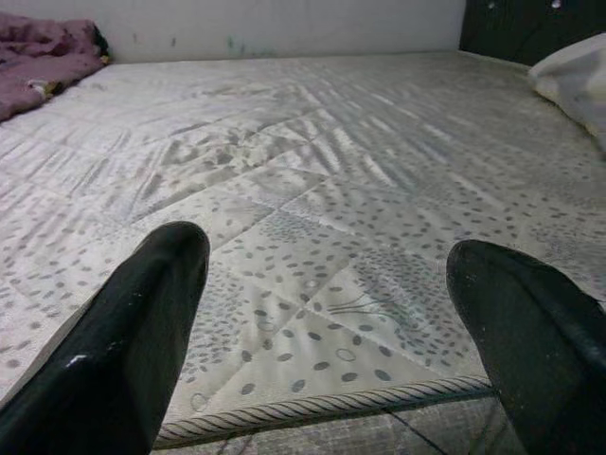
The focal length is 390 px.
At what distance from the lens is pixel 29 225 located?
0.359 metres

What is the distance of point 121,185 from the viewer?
0.434 metres

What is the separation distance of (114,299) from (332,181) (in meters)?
0.376

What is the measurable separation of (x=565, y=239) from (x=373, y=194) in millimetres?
173

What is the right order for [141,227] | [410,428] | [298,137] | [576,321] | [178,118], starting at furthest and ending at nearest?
1. [178,118]
2. [298,137]
3. [141,227]
4. [410,428]
5. [576,321]

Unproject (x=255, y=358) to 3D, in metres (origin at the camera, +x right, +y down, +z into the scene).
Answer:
(-0.028, 0.075, 0.222)

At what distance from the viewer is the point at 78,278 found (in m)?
0.289

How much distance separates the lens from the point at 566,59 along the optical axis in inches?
26.23

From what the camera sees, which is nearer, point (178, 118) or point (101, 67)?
point (178, 118)

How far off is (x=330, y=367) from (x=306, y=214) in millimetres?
175

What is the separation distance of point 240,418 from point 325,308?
0.290ft

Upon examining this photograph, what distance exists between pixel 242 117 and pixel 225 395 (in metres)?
0.546

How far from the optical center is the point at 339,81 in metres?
0.939

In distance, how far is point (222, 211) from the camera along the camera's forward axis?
0.373 m

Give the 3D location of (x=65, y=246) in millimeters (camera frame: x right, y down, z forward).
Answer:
(-202, 16, 325)

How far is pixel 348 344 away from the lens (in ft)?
0.754

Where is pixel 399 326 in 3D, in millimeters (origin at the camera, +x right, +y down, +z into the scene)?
(59, 61, 240)

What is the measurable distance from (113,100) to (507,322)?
88.5cm

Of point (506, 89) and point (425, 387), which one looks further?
point (506, 89)

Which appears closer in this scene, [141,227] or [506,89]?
[141,227]

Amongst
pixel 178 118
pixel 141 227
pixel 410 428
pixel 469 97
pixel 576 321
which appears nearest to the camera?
pixel 576 321

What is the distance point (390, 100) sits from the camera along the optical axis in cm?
76.9

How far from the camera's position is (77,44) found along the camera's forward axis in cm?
111.7
